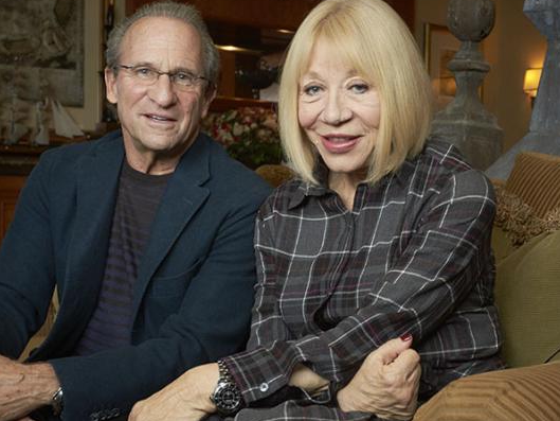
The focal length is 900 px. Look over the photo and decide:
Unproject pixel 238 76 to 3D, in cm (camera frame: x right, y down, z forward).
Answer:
(-31, -101, 683)

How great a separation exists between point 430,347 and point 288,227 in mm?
370

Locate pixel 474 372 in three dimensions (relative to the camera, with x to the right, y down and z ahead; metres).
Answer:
(0.33, 0.28, 1.55)

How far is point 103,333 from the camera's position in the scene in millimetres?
1851

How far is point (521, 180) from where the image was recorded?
2003mm

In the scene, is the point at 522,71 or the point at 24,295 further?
the point at 522,71

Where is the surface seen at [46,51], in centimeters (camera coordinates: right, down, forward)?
(-154, -104, 590)

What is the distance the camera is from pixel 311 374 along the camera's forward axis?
1.48 meters

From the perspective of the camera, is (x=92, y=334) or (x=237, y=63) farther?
(x=237, y=63)

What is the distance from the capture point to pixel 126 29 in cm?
198

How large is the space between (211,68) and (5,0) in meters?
4.23

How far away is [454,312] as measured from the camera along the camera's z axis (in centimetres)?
157

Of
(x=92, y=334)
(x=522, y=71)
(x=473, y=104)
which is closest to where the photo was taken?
(x=92, y=334)

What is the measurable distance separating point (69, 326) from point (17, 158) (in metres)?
4.08

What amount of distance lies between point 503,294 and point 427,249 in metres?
0.31

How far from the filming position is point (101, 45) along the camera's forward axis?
20.1ft

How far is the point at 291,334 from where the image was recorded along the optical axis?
167 centimetres

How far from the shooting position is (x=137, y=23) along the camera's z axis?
196cm

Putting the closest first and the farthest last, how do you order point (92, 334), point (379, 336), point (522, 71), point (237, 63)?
point (379, 336), point (92, 334), point (237, 63), point (522, 71)

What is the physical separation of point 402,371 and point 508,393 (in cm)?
31

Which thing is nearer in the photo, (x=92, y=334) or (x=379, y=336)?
(x=379, y=336)

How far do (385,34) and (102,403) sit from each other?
834 millimetres

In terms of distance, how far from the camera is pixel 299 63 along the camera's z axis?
1676 millimetres
